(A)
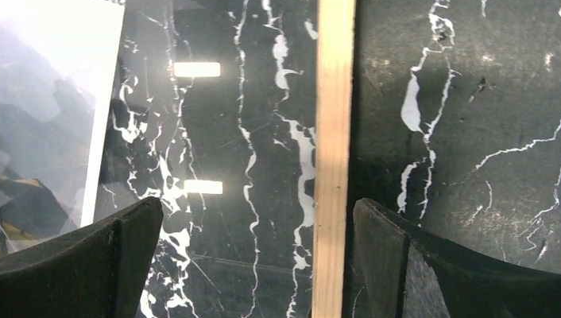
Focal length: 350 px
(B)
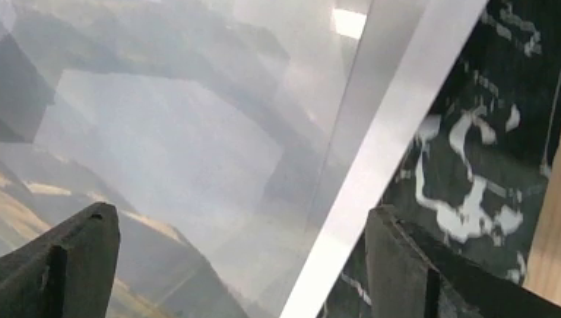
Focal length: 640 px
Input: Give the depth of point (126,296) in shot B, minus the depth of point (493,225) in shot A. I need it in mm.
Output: 140 millimetres
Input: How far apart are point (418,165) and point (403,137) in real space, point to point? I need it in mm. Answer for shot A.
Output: 15 millimetres
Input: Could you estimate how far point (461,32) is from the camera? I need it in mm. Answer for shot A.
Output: 156 millimetres
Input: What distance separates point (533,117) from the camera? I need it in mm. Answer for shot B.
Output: 157 millimetres
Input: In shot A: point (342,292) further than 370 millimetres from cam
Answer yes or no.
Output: no
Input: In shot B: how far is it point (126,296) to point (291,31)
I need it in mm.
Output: 181 millimetres
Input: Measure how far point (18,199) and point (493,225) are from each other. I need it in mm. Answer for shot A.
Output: 355 millimetres
